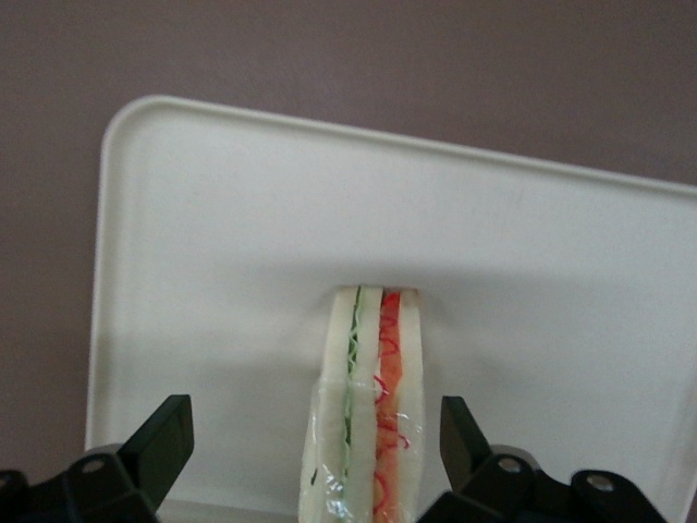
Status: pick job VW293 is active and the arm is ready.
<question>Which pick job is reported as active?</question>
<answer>VW293</answer>
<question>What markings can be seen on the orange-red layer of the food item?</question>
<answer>It has thin, curving red lines along it.</answer>
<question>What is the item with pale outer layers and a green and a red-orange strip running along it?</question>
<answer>A wrapped sandwich</answer>
<question>Please estimate how far the cream tray located at (218, 218) lies from point (108, 311). In centimetres, please. Tell me briefly.</question>
<answer>Roughly 8.8 cm.</answer>
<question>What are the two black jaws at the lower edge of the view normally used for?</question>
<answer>Gripping objects</answer>
